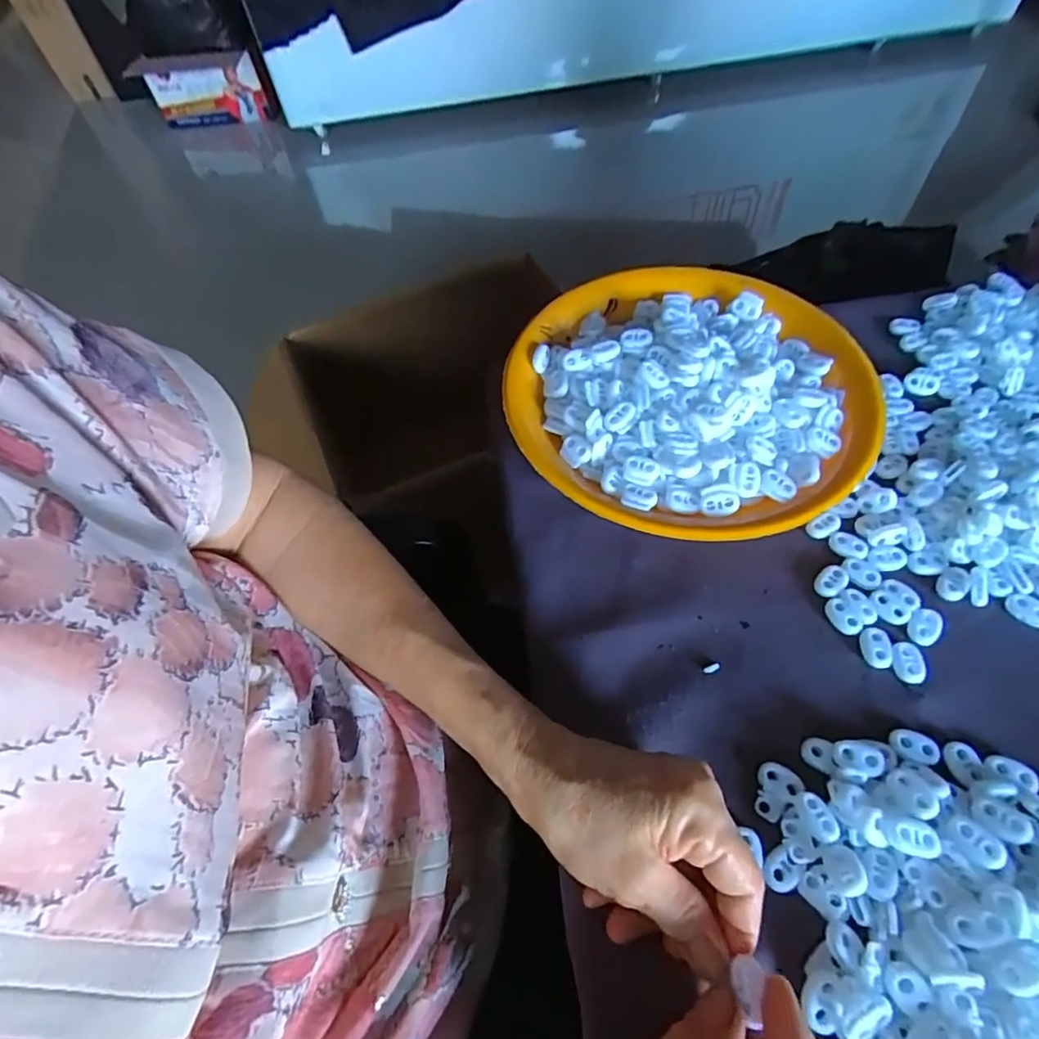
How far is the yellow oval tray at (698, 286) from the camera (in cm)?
38.9
